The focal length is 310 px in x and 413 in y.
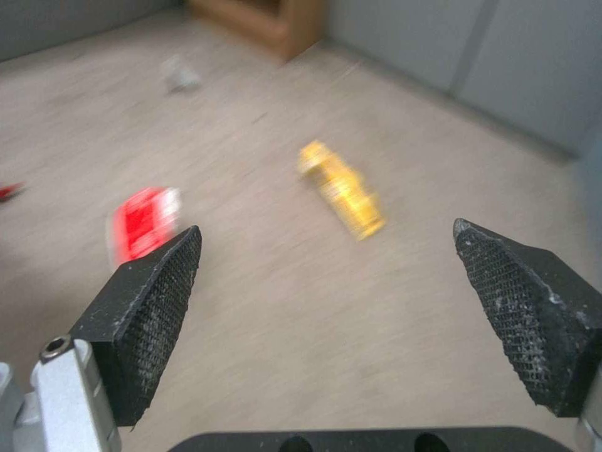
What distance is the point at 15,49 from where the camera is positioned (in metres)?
0.61
